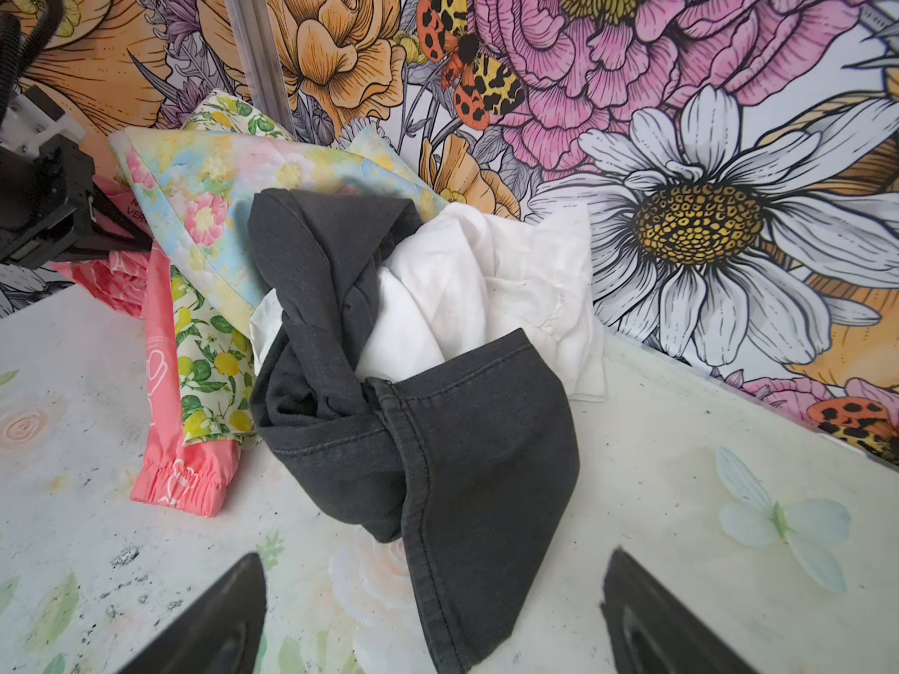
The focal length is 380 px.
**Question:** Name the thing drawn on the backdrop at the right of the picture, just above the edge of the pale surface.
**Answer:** It is a large white daisy-like flower with a yellow-brown center.

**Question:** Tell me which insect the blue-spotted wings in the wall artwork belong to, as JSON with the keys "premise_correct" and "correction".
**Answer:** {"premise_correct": false, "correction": "The spotted wings in the wall artwork are orange-red and yellow with black spots, not blue-spotted, and they look like a butterfly's or moth's."}

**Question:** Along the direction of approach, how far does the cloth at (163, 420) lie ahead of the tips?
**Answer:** Roughly 7.5 inches ahead of the tips.

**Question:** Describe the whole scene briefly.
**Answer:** A pile of crumpled fabrics, including dark grey, white and several patterned or pink pieces, lies on a pale surface printed with faint flowers and leaves. Behind it stands a backdrop covered in bold floral artwork. Dark gripper parts show at the bottom, and another dark mechanical device reaches in from the left.

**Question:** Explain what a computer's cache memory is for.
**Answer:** Cache memory keeps frequently used data close to the processor so it can be fetched faster than from main memory.

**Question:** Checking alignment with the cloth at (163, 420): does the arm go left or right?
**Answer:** Left!

